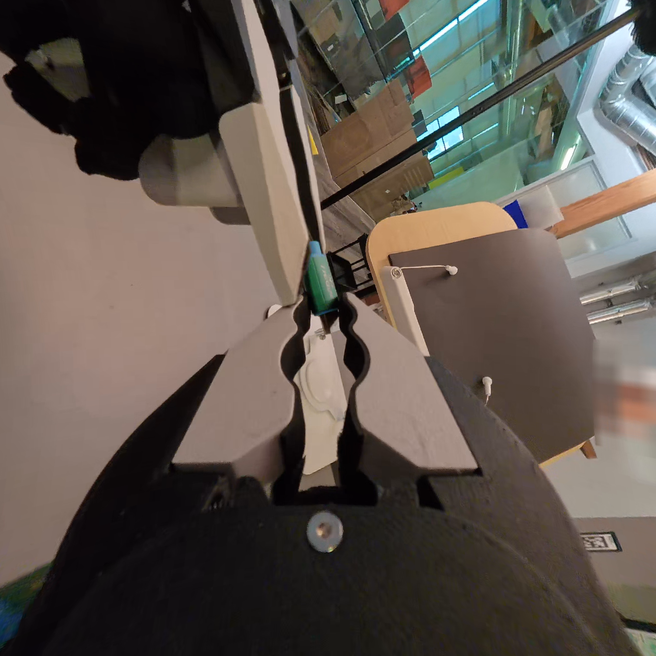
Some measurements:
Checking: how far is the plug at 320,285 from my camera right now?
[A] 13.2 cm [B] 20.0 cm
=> A
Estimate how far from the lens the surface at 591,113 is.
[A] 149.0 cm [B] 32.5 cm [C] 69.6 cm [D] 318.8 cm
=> D
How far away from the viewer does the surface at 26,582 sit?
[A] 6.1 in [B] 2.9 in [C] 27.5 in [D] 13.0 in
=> A
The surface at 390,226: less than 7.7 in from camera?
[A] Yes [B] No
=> B
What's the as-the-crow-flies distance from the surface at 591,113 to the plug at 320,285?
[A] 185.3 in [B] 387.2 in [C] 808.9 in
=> A
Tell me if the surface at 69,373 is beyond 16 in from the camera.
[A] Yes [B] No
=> B
